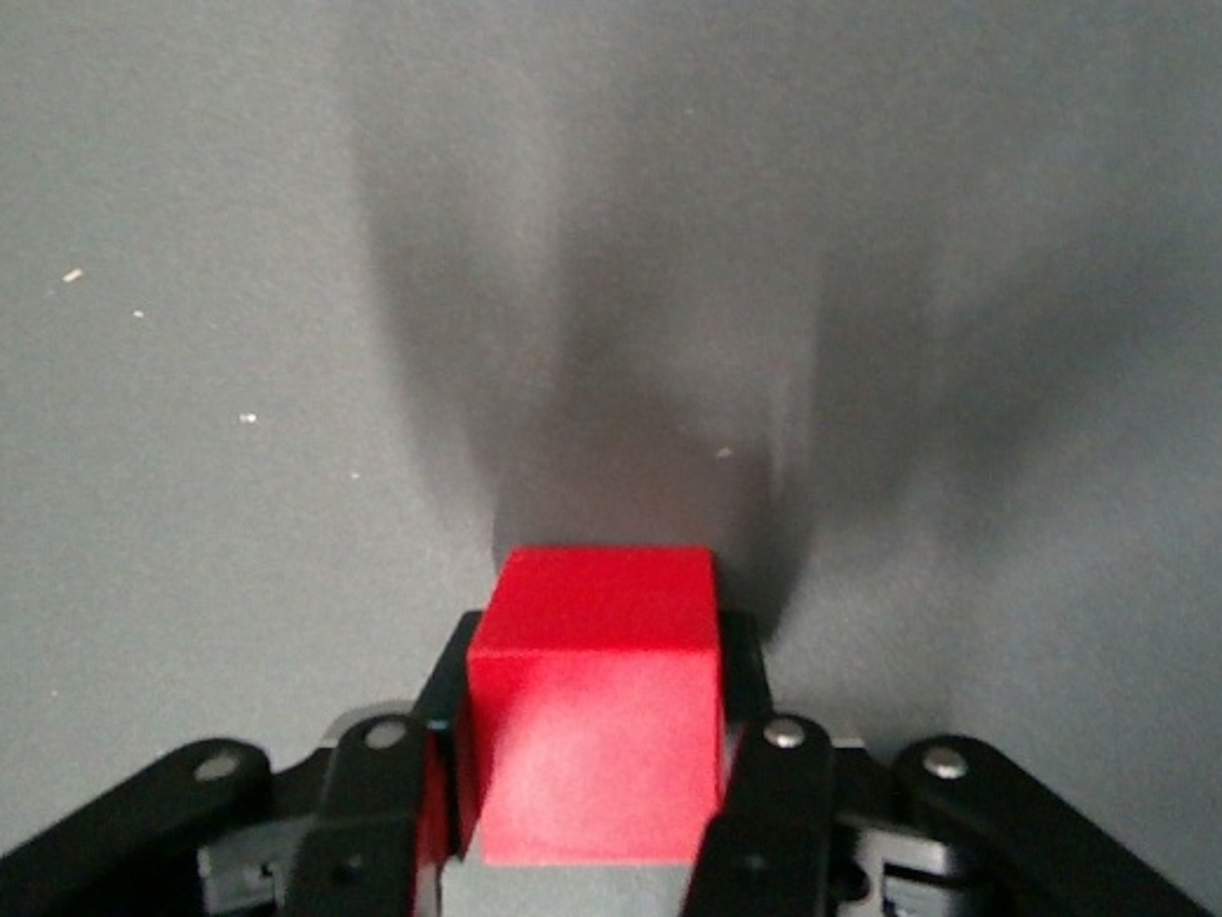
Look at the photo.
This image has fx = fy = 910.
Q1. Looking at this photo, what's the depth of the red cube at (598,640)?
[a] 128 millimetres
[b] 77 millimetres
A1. a

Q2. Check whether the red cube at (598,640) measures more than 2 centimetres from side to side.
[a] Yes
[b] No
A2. a

